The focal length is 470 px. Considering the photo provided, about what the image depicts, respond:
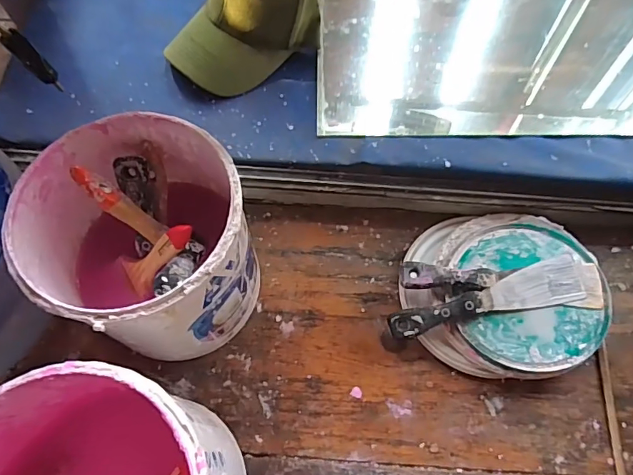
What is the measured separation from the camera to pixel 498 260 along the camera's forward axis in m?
0.516

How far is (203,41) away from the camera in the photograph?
23.22 inches

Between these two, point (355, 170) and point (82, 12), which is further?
point (82, 12)

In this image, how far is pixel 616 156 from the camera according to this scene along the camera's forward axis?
531 mm

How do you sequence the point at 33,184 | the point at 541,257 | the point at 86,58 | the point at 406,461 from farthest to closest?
the point at 86,58 > the point at 541,257 > the point at 406,461 > the point at 33,184

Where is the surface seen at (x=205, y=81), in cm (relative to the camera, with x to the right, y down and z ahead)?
(-14.0, -19.6, 59.5)

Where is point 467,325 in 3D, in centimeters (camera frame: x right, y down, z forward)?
(15.6, 9.1, 48.8)

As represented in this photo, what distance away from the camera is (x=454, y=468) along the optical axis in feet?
1.488

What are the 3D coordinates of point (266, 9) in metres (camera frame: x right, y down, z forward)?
(-0.060, -0.273, 0.565)

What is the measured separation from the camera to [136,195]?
42.8cm

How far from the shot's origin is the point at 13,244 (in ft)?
1.176

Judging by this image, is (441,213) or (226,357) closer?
(226,357)

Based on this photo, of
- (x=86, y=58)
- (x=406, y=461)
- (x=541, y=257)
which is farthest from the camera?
(x=86, y=58)

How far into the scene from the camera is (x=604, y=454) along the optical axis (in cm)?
45.4

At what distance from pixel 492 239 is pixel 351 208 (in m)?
0.165

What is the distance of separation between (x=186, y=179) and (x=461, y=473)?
397 mm

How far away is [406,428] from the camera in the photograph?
46.8 centimetres

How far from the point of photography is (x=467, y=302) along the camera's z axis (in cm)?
48.1

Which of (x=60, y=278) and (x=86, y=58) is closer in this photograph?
(x=60, y=278)

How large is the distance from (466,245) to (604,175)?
0.537 feet

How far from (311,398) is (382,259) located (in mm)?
173

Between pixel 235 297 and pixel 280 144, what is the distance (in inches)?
8.04

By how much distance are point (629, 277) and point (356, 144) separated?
13.46 inches
